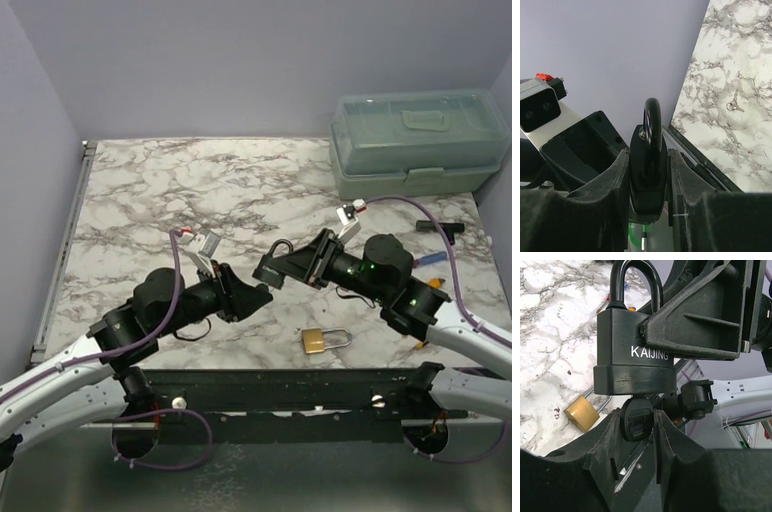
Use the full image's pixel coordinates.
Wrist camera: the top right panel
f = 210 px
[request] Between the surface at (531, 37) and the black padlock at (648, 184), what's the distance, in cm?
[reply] That's roughly 62.0cm.
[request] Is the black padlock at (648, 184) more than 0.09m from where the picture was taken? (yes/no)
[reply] yes
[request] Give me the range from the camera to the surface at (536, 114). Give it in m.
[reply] About 0.212m from the camera.
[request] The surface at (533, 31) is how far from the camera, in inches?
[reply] 22.8in, roughly.
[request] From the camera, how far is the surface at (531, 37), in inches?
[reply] Its depth is about 22.9in.
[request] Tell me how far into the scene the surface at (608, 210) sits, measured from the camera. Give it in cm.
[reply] Estimated at 6.5cm.
